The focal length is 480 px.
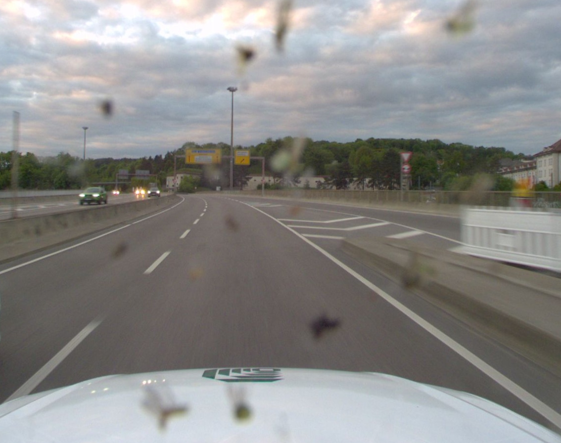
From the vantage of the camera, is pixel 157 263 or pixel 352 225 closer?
pixel 157 263

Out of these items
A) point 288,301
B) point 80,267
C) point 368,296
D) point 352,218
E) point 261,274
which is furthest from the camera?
point 352,218

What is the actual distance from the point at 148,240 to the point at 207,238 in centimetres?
178

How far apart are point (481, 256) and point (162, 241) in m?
8.58

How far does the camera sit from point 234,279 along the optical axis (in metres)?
8.19

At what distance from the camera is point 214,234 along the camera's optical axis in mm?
15977

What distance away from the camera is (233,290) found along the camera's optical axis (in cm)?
724

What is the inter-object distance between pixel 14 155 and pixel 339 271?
916cm

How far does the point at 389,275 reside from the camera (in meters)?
8.37

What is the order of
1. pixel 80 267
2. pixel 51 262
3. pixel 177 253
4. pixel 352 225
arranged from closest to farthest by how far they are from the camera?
1. pixel 80 267
2. pixel 51 262
3. pixel 177 253
4. pixel 352 225

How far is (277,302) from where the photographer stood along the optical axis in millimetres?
6548

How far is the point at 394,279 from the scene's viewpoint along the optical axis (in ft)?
26.7

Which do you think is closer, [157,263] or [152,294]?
[152,294]

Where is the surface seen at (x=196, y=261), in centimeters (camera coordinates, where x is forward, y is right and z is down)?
(1007, -181, 83)

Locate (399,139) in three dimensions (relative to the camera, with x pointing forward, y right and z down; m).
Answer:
(31.87, 7.61, -5.33)

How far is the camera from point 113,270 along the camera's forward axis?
907 centimetres

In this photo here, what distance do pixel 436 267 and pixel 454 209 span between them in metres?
19.4

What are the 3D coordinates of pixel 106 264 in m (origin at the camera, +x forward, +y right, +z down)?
(9.68, -3.61, 0.88)

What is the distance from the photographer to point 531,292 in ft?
19.1

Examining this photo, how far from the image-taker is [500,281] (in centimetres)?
647

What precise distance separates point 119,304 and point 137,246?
22.2ft

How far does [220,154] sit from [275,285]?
231ft

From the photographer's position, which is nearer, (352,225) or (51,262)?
(51,262)
